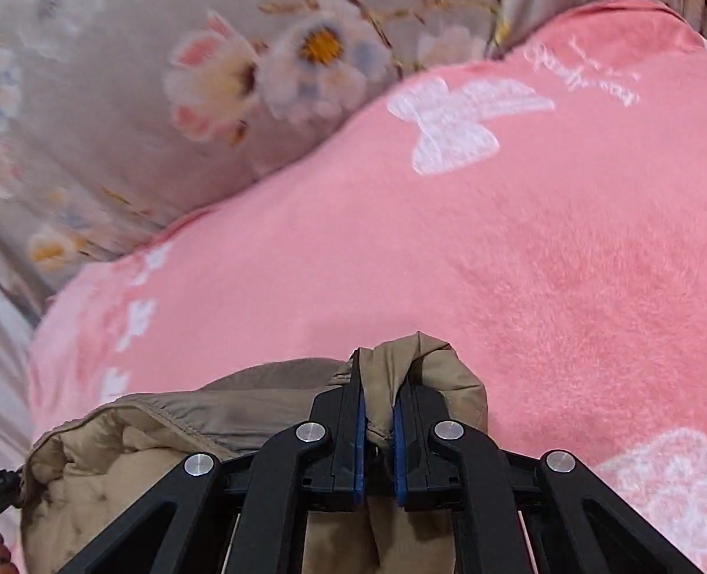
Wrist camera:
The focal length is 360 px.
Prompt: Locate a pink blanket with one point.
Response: <609, 254>

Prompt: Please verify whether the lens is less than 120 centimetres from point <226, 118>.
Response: Yes

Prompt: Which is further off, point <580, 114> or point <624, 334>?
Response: Point <580, 114>

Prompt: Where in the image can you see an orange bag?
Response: Not found

